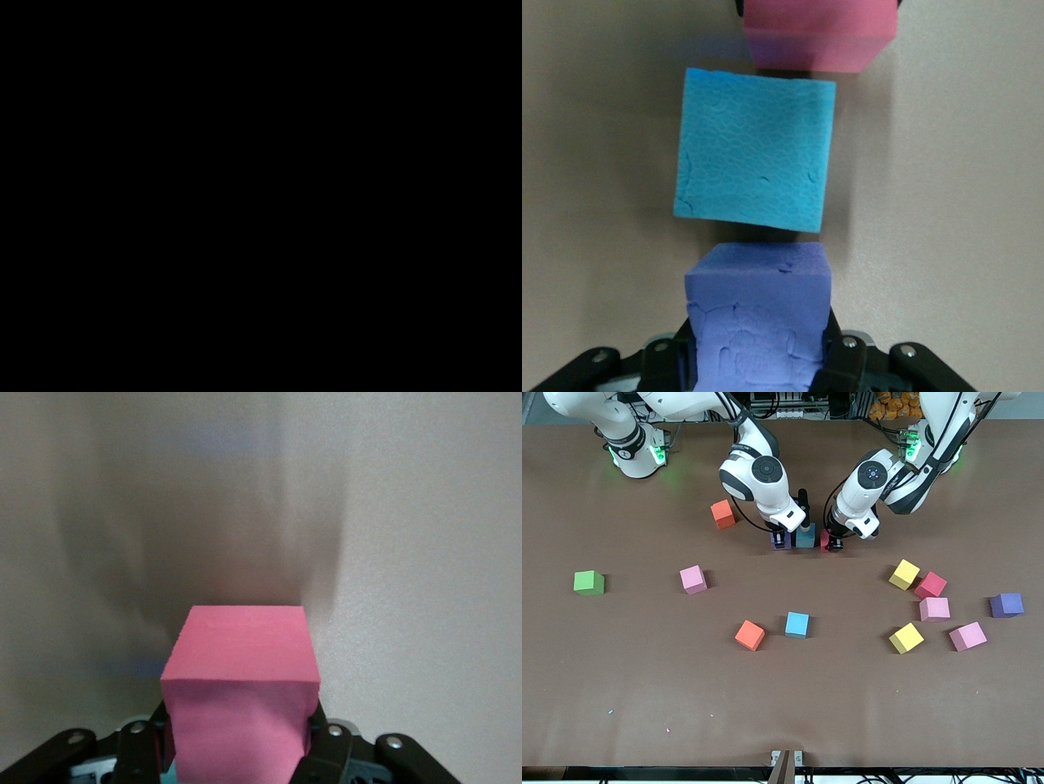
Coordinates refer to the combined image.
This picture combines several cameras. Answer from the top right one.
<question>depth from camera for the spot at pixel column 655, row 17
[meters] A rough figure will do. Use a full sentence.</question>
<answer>The distance from the camera to the spot at pixel column 655, row 17 is 0.18 m.</answer>
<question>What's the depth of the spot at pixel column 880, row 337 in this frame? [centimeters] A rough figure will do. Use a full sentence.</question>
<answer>In this image, the depth of the spot at pixel column 880, row 337 is roughly 19 cm.</answer>
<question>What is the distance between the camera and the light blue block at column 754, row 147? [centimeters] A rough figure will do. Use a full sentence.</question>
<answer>Relative to the camera, the light blue block at column 754, row 147 sits at a depth of 12 cm.</answer>
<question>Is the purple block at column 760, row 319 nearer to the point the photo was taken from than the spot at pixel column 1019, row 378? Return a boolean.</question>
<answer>True</answer>
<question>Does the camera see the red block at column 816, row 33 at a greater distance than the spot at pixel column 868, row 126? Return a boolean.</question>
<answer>False</answer>
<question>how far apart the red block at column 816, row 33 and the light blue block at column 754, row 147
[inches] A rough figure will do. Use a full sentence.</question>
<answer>From the red block at column 816, row 33 to the light blue block at column 754, row 147 it is 2 in.</answer>
